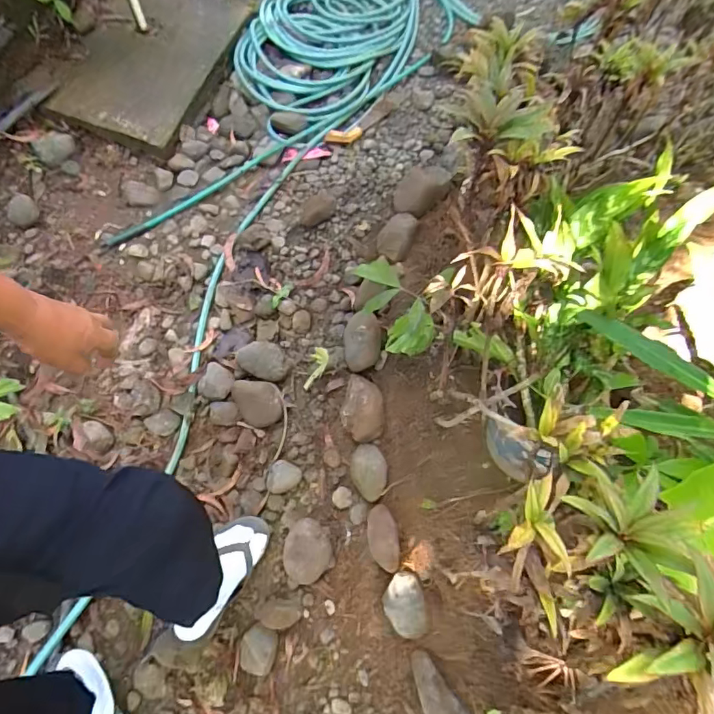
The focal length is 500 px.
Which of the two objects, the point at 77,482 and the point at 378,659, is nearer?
the point at 77,482

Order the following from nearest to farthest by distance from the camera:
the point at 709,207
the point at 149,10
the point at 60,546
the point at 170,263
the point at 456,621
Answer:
the point at 60,546 → the point at 709,207 → the point at 456,621 → the point at 170,263 → the point at 149,10

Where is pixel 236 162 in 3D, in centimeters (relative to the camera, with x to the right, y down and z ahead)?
(-34.6, -55.8, 139.9)

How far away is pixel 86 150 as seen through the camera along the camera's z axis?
1.341m

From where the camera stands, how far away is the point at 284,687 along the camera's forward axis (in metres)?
0.920

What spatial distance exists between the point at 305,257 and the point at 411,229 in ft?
0.896

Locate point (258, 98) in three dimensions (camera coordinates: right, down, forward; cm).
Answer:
(-29.8, -78.0, 147.2)

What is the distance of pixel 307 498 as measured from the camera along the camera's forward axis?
41.44 inches

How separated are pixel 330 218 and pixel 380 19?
2.891 ft

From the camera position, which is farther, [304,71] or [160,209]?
[304,71]

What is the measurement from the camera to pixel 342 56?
1.574 m

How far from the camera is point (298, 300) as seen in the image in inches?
47.09

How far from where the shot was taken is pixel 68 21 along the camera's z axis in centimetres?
138.2

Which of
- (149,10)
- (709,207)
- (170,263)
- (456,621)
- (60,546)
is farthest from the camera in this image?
(149,10)

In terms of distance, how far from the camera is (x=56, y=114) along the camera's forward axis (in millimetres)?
1319

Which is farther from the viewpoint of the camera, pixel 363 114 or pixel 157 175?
pixel 363 114

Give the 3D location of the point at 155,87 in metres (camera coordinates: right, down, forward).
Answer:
(-0.607, -0.811, 1.456)

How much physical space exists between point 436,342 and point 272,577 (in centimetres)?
58.5

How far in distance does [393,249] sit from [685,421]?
29.67 inches

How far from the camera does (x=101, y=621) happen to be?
954 mm

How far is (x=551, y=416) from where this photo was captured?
0.487 m

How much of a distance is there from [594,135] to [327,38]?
1.100m

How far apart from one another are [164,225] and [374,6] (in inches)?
45.55
